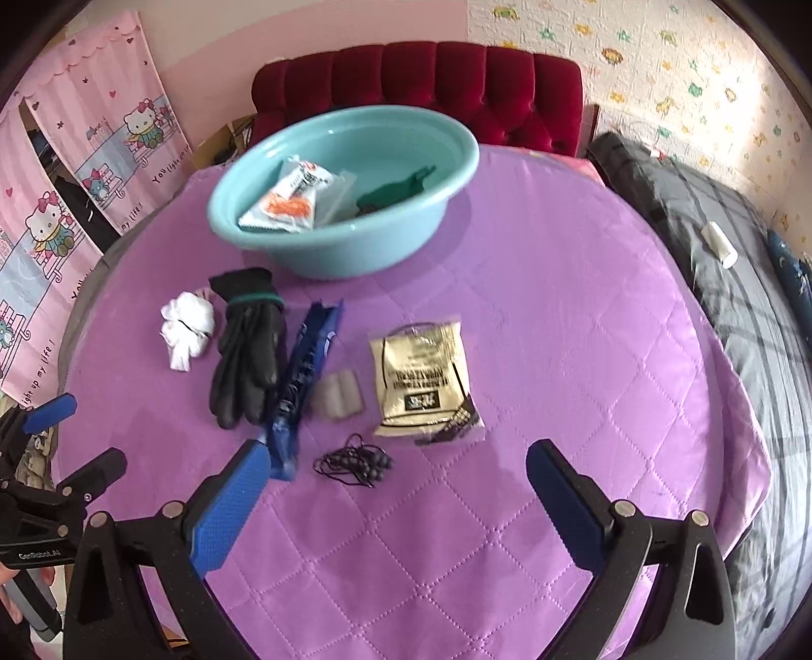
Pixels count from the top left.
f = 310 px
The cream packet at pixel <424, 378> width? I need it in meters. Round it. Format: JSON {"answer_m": 0.07}
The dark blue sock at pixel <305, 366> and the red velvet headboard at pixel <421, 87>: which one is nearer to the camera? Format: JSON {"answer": "dark blue sock"}
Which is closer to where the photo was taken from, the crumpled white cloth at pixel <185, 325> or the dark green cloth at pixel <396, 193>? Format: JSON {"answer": "crumpled white cloth"}
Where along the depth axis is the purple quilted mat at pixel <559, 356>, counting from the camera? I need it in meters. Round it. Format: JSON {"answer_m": 0.23}
